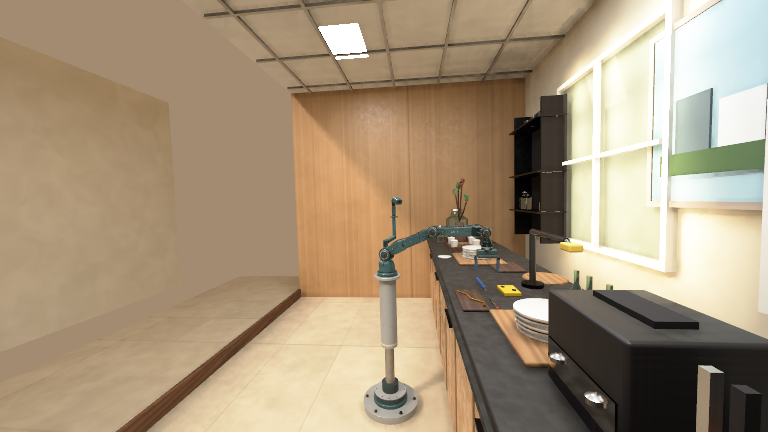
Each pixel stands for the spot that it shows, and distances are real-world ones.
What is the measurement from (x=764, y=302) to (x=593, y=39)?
2193 mm

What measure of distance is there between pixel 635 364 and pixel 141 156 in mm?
5934

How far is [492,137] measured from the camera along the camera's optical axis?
4.000 m

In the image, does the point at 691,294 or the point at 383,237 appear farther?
the point at 383,237

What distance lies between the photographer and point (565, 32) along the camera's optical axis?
9.357 ft

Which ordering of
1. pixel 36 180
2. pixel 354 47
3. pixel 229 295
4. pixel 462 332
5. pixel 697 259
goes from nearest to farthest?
pixel 462 332
pixel 697 259
pixel 354 47
pixel 36 180
pixel 229 295

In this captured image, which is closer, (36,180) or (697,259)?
(697,259)

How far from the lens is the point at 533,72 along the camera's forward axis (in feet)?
11.967

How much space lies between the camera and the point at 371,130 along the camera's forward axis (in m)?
4.163

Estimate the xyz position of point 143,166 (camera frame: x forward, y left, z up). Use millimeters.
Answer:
(4573, 3746, 771)

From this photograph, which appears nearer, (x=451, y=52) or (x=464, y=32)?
(x=464, y=32)

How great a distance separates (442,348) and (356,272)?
6.850 feet

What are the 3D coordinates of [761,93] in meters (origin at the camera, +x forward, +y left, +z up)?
(1.229, -1.580, 0.513)

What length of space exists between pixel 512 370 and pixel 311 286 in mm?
3842

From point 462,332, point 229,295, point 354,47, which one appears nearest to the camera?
point 462,332

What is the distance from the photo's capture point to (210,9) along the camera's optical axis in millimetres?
2371

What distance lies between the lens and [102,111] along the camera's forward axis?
13.076ft

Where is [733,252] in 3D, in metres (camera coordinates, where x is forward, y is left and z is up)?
(1.398, -1.664, -0.174)

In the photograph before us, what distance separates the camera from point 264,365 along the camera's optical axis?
2.584 m

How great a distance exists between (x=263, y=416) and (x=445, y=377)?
1.305 meters

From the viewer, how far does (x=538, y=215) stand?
11.236 ft

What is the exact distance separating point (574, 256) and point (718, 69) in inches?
69.94

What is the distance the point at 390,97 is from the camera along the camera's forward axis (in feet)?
13.482
